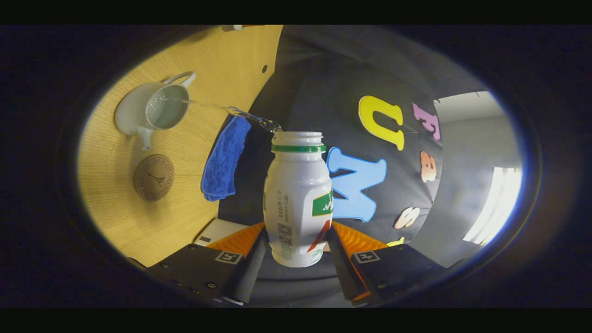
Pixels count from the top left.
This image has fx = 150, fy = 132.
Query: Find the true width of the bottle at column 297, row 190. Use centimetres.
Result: Something like 5.1 cm.
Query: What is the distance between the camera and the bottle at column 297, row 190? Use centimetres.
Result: I'd say 9.2 cm.
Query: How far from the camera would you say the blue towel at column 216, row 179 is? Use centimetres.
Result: 32.1 cm or so.
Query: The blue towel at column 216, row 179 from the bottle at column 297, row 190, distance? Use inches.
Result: Looks like 11.8 in.
